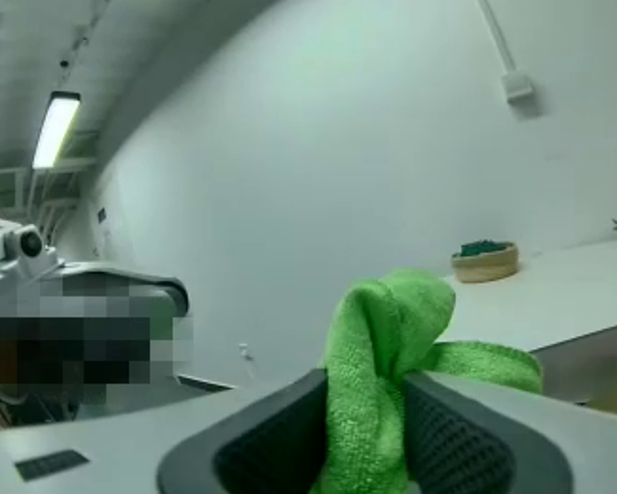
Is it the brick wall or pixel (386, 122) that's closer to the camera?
I can't find the brick wall in this picture.
Find how much deeper pixel (99, 202) is than pixel (162, 14) in this image.
About 148.5 centimeters
Are the camera and the cloth at (392, 322) separated by more than 4.9 centimeters?
Yes
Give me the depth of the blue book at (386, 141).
No blue book in view, so I can't say.
